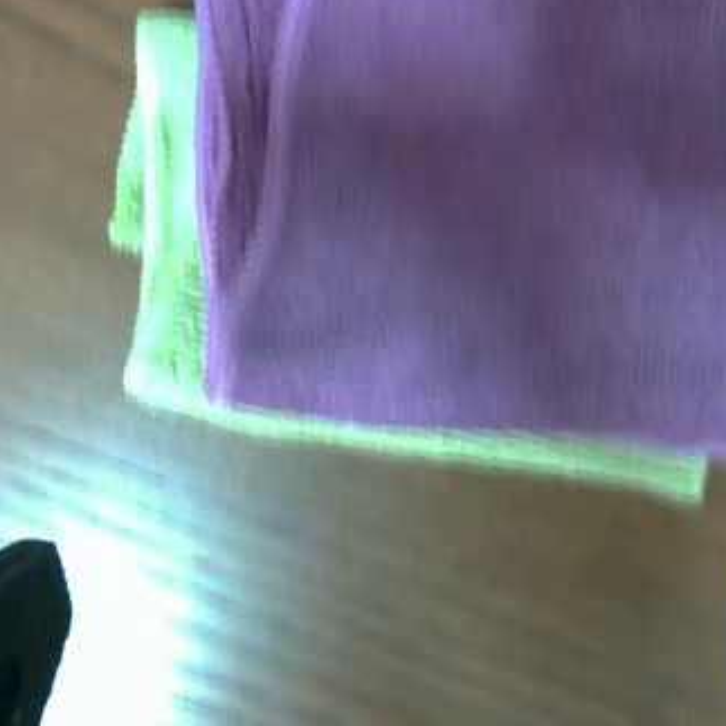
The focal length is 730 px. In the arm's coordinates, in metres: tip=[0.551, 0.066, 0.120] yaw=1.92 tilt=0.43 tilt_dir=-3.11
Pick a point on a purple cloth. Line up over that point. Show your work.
Purple cloth: at (547, 126)
Where the gripper would land: (331, 415)
Error right in the picture ≈ 0.040 m
Error up in the picture ≈ 0.073 m
Picture right, in the arm's axes = (cos(yaw), sin(yaw)) = (cos(1.92), sin(1.92)) = (-0.342, 0.940)
Picture up, in the arm's axes = (-sin(yaw), cos(yaw)) = (-0.940, -0.342)
Move = error right × picture right + error up × picture up = 0.040 × (-0.342, 0.940) + 0.073 × (-0.940, -0.342) = (-0.082, 0.013) m
Target = tip + move = (0.551, 0.066) + (-0.082, 0.013) = (0.469, 0.079) m
Length of the move = √((-0.082)² + 0.013²) = 0.083 m
Already lined up (within 0.02 m)? 0.083 ≥ 0.02, so no
